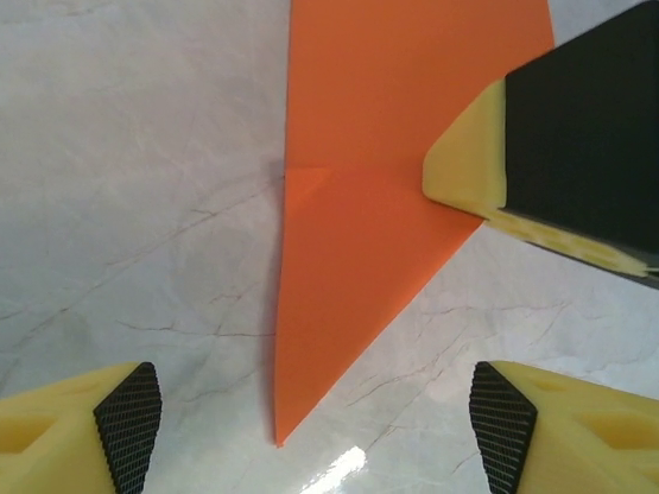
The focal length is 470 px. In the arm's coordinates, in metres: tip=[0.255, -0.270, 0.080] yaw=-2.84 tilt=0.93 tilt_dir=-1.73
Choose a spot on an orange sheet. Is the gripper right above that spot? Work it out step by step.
Orange sheet: at (407, 19)
Where the gripper would land: (208, 384)
Error right in the picture ≈ 0.070 m
Error up in the picture ≈ 0.148 m
Picture right, in the arm's axes = (cos(yaw), sin(yaw)) = (cos(-2.84), sin(-2.84)) = (-0.955, -0.297)
Picture up, in the arm's axes = (-sin(yaw), cos(yaw)) = (0.297, -0.955)
Move = error right * picture right + error up * picture up = 0.070 * (-0.955, -0.297) + 0.148 * (0.297, -0.955) = (-0.023, -0.162) m
New position = tip + move = (0.255, -0.270) + (-0.023, -0.162) = (0.232, -0.432) m
Distance to move = sqrt((-0.023)^2 + (-0.162)^2) = 0.164 m
Lined up (within 0.02 m)? 0.164 >= 0.02, so no
